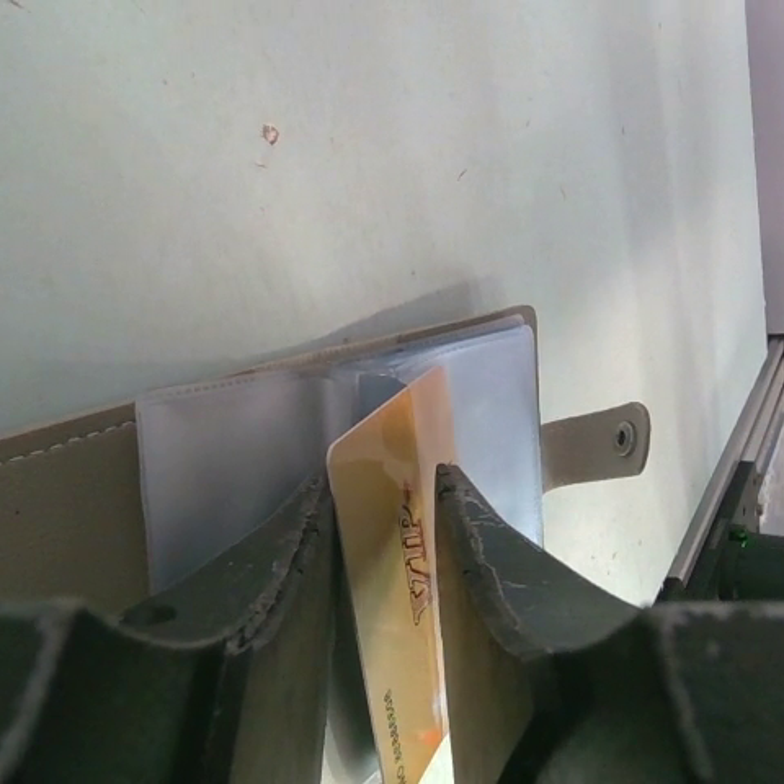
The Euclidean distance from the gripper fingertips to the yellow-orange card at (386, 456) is 16 mm.
